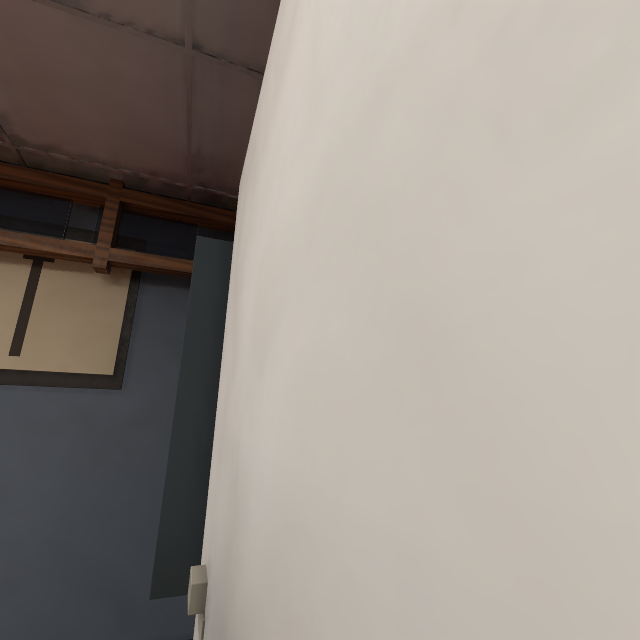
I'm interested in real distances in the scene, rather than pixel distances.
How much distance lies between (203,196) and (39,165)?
3.099 feet

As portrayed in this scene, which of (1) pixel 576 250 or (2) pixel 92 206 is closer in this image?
(1) pixel 576 250

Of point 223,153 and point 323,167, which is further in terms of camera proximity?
point 223,153

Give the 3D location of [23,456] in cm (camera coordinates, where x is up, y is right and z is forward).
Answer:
(-70.2, -152.5, 177.9)

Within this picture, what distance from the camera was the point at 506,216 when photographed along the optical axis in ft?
0.288

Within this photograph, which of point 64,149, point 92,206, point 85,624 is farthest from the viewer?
point 92,206

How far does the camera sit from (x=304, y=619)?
0.183 meters

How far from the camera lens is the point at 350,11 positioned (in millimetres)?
228

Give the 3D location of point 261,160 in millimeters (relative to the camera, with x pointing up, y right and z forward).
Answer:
(282, -104, 613)

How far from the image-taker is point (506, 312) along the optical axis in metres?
0.084

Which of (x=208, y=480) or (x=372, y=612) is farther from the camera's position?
(x=208, y=480)

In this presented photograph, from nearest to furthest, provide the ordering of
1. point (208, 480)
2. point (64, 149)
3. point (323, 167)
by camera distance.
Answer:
point (323, 167)
point (208, 480)
point (64, 149)

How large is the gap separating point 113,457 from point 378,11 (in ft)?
7.486

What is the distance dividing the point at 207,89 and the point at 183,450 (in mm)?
1527

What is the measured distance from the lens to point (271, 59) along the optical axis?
647 millimetres

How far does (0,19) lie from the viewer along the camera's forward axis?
51.06 inches

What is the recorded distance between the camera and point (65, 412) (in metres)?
1.882

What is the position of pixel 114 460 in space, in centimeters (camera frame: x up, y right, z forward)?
(-77.5, -113.4, 190.9)

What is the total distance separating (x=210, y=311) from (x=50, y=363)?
1417mm

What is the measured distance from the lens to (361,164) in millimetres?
181

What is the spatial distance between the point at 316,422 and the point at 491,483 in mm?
127

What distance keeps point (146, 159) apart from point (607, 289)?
2.404 meters

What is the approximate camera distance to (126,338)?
2058mm
